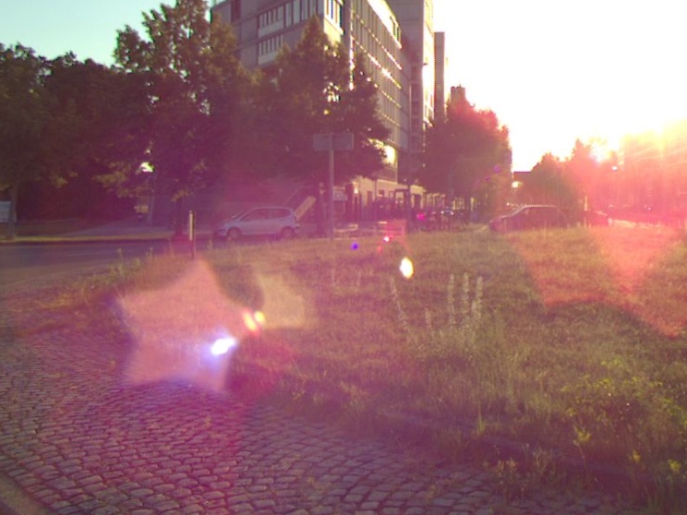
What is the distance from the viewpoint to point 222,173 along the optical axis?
49014 millimetres

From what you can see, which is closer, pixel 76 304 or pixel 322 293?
pixel 322 293

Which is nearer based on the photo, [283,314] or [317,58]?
[283,314]

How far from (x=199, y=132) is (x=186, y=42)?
15.0 ft

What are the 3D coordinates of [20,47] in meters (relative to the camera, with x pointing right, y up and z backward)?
(-14.96, 9.63, -44.46)

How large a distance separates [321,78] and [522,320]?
45223 millimetres

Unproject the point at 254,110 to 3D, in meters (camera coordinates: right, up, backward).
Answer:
(-5.06, 8.33, -53.65)

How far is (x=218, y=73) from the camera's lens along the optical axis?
51652 millimetres

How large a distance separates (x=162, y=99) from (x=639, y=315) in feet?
135

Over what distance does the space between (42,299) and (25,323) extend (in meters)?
3.14

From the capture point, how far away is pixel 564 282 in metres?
12.2

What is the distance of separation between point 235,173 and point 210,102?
3.82 metres

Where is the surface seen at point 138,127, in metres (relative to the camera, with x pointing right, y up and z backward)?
(-10.02, 6.27, -46.61)

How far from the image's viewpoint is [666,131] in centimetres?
5475

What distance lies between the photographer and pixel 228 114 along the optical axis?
4672cm

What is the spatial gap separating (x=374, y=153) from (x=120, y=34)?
52.5 ft

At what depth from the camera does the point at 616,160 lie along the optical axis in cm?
7741

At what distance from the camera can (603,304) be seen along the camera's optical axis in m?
9.82

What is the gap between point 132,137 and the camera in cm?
4902

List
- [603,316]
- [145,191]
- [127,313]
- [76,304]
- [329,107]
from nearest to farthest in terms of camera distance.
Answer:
[603,316] < [127,313] < [76,304] < [145,191] < [329,107]

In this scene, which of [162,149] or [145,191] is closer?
[162,149]

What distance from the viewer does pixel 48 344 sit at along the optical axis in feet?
30.6

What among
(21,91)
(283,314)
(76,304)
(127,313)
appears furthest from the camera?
(21,91)
